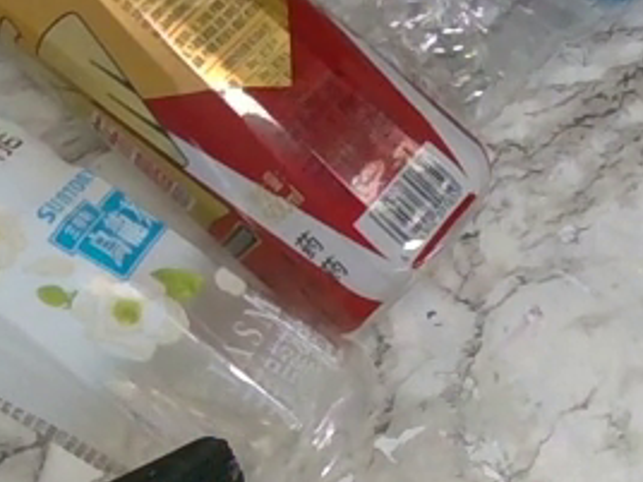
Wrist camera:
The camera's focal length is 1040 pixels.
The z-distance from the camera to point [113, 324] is 26.2 cm.
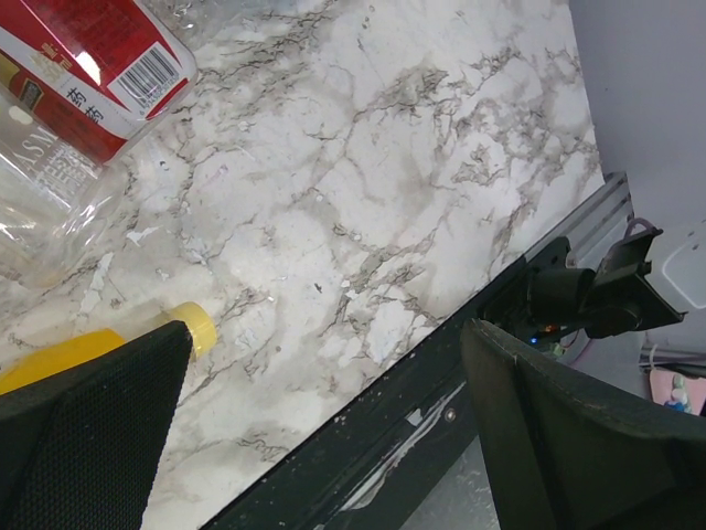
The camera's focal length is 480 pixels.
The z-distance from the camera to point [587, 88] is 68.5 cm.
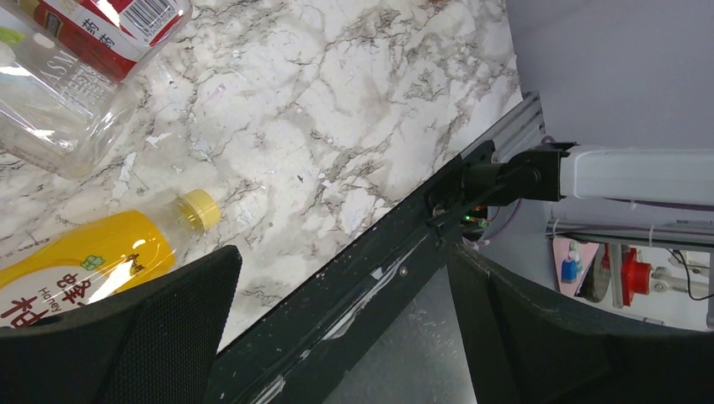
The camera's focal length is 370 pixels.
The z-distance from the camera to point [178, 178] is 27.9 cm.
